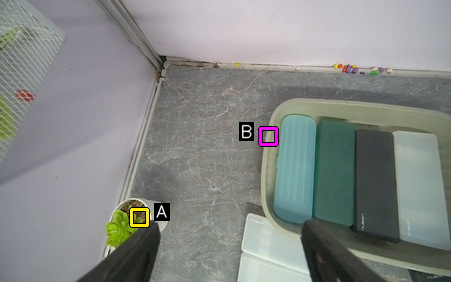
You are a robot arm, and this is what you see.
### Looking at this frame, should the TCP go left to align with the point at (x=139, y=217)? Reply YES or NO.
YES.

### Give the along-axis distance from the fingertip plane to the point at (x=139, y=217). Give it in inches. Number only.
5.5

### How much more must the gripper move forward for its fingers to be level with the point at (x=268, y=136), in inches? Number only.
9.2

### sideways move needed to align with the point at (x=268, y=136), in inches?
right 3.4

